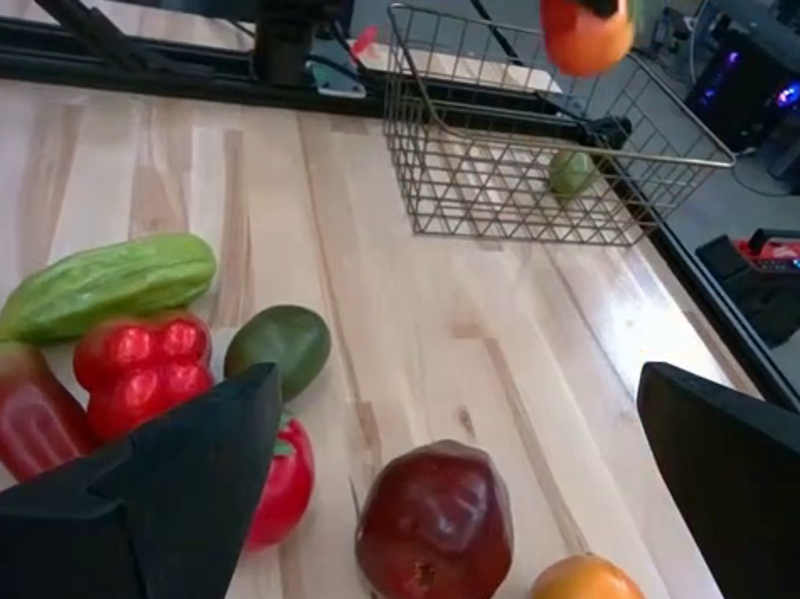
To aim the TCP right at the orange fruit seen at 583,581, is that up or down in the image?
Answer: down
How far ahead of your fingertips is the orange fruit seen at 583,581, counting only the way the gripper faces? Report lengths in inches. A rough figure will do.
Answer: 4
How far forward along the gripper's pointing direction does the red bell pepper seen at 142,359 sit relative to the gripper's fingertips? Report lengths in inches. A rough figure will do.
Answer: 5
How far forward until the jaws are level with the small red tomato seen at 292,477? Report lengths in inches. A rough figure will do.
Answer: 4
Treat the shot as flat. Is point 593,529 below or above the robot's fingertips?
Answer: below
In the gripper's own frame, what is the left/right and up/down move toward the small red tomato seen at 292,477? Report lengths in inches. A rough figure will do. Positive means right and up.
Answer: (-3, -4)
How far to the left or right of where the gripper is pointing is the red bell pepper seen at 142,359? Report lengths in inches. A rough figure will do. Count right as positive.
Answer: -6
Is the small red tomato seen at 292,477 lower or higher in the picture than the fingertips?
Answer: lower
